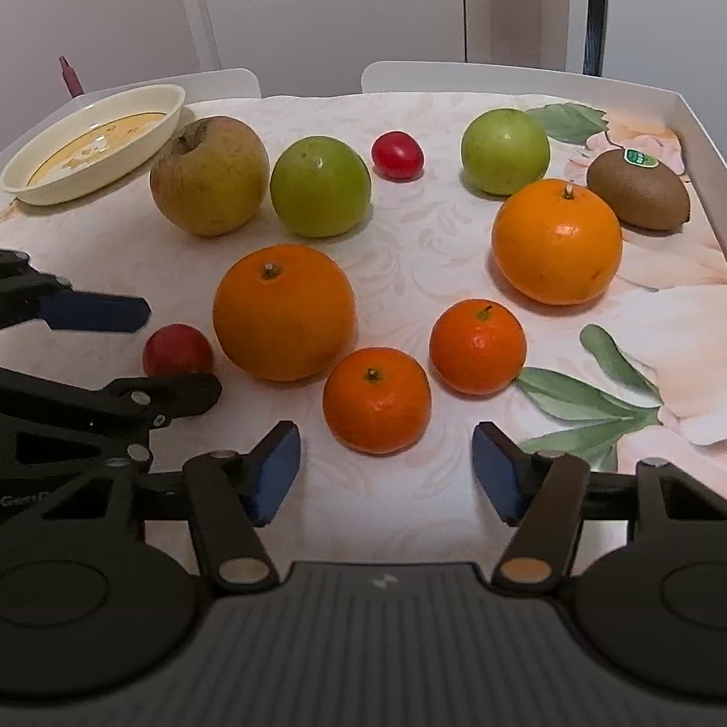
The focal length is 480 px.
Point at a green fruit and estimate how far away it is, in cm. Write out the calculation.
Location: (317, 181)
Edge pixels: (320, 136), (320, 237)
Span in the image = 237 - 136 = 101 px
Physical span: about 5.3 cm
Depth = focal length * physical span / span in the image = 480 * 5.3 / 101 = 25.2 cm
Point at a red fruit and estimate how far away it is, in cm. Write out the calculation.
Location: (396, 152)
Edge pixels: (371, 155), (423, 155)
Span in the image = 423 - 371 = 52 px
Physical span: about 3.2 cm
Depth = focal length * physical span / span in the image = 480 * 3.2 / 52 = 29.5 cm
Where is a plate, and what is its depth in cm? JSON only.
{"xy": [92, 147], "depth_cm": 40.1}
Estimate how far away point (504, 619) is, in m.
0.05
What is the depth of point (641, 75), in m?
0.36
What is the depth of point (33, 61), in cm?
71.5
